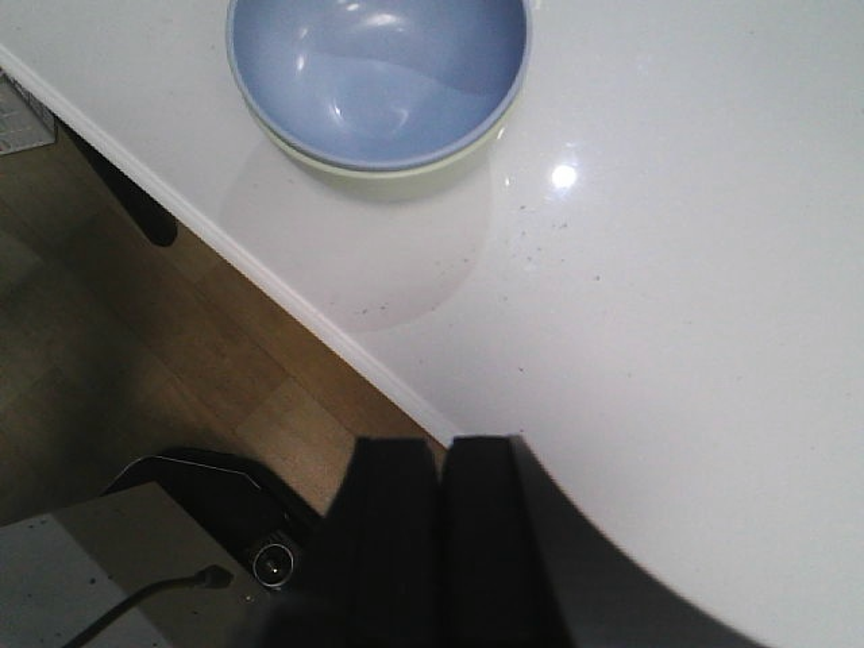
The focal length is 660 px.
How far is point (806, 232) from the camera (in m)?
0.346
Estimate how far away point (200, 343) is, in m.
1.264
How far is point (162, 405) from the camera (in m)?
1.220
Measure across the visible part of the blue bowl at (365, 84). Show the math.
True size ≈ 12.5 cm
Edge pixels: (239, 85), (519, 85)
Apparent size = 519 - 239 = 280 px
